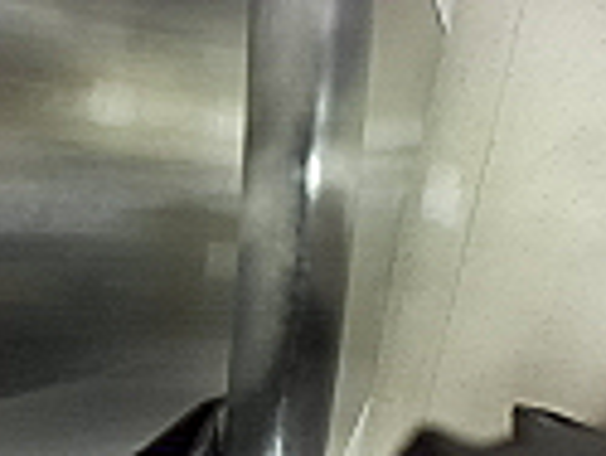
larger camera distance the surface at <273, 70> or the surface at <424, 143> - The surface at <424, 143>.
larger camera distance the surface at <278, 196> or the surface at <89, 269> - The surface at <89, 269>.
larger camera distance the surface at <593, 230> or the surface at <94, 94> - The surface at <593, 230>.
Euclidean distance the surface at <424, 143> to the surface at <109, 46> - 28.2 inches.
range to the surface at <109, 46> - 6.2 inches.
